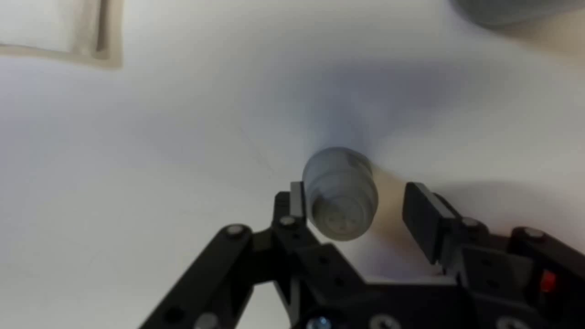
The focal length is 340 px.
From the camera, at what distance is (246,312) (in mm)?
251

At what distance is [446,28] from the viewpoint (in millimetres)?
205

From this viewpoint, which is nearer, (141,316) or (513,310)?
(513,310)

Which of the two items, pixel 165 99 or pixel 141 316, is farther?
pixel 141 316

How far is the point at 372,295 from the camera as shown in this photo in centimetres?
8.1

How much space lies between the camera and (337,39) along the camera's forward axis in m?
0.208

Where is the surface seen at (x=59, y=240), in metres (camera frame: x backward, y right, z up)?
(-0.253, -0.175, -0.057)

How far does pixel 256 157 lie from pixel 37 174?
16.0 centimetres

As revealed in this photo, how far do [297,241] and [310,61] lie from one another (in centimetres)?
13.4

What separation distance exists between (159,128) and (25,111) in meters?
0.095

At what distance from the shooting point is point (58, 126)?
232mm

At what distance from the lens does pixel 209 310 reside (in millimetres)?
84

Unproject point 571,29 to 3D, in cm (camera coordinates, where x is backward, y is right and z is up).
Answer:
(-20.3, 16.9, 8.2)

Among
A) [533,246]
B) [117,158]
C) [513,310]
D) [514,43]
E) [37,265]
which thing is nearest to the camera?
[513,310]

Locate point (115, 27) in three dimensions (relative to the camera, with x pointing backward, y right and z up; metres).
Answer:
(-0.213, -0.112, 0.088)

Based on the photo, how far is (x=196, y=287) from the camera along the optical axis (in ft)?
0.298

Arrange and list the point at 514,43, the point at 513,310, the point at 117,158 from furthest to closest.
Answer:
the point at 117,158 → the point at 514,43 → the point at 513,310

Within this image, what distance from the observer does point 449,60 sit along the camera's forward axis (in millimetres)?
209

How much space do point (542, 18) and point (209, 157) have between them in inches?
8.82

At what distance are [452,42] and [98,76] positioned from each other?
0.746 feet

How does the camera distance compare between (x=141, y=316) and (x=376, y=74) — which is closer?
(x=376, y=74)

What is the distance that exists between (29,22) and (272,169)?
7.00 inches

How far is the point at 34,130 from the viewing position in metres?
0.234
